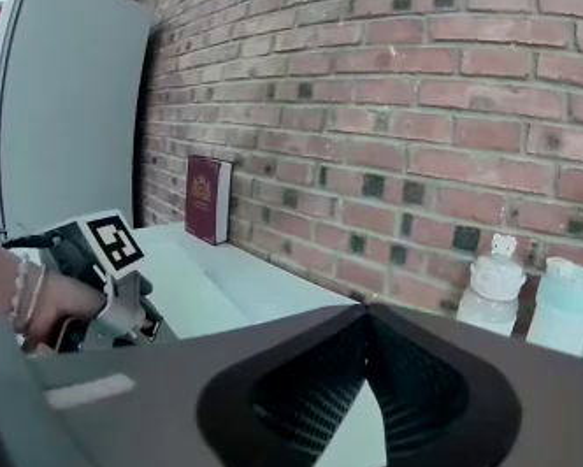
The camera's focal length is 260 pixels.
1. the depth at the spot at pixel 255,81?
A: 120.3 cm
B: 247.7 cm
C: 58.4 cm
C
2. How far off is the spot at pixel 450,267 from whoever took this picture?
A: 21.1 cm
B: 38.9 cm
C: 11.4 cm
B
3. How much distance separates the camera from the spot at pixel 125,253?
A: 40.0 cm
B: 16.4 cm
C: 25.6 cm
C
4. How far back from the lens is the spot at pixel 434,278?
A: 79.6 cm
B: 41.1 cm
B
5. I want to know how far the spot at pixel 538,258 is from the camera.
A: 42.2 cm
B: 29.3 cm
B
